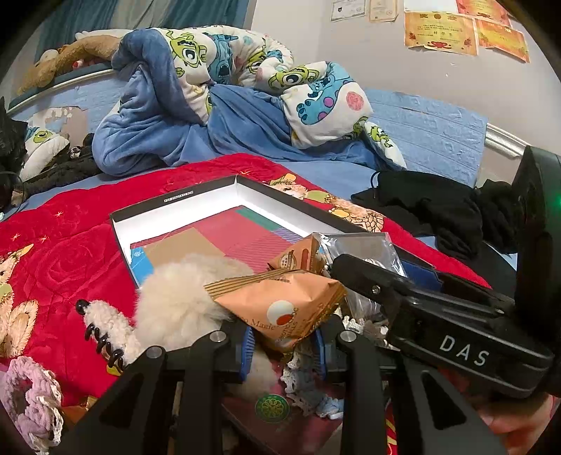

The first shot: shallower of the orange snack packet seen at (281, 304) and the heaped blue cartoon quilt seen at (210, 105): The orange snack packet.
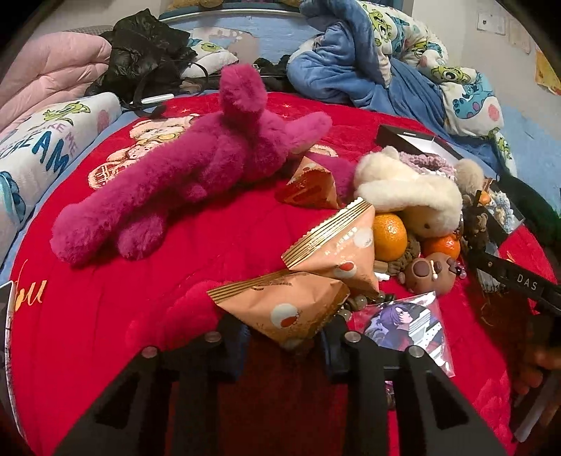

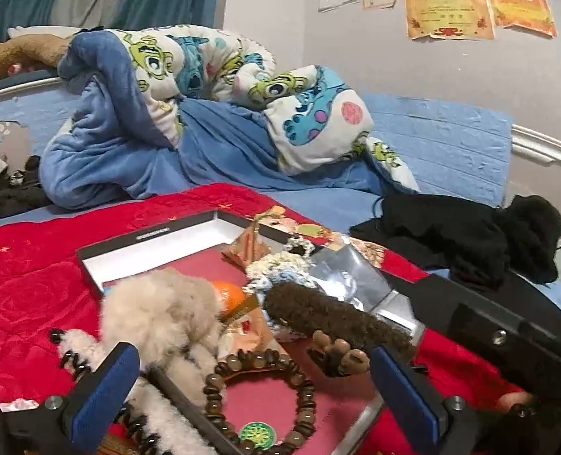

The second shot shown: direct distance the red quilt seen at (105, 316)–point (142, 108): 67 centimetres.
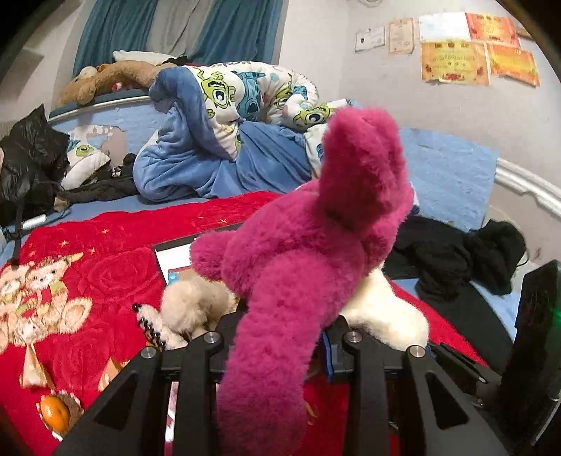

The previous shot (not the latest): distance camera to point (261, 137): 81 centimetres.
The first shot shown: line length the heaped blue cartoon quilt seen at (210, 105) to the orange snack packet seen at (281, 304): 76 centimetres.
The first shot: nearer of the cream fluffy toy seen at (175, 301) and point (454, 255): The cream fluffy toy seen at (175, 301).
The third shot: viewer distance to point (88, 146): 55 centimetres.
